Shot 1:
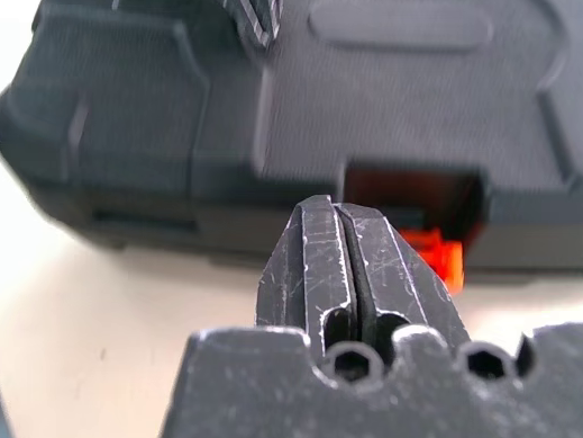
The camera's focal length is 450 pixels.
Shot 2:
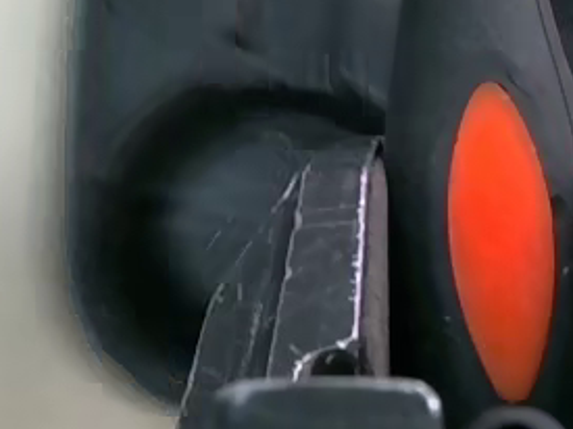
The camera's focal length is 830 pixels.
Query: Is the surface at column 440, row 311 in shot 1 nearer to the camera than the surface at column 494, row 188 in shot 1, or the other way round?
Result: The surface at column 440, row 311 in shot 1
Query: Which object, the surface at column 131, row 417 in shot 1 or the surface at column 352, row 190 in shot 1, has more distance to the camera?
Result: The surface at column 131, row 417 in shot 1
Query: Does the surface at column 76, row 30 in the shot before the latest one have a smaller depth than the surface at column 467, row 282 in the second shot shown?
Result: No
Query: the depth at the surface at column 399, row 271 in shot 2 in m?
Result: 0.081 m
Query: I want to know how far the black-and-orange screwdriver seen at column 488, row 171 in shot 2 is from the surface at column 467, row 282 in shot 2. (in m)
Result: 0.011 m
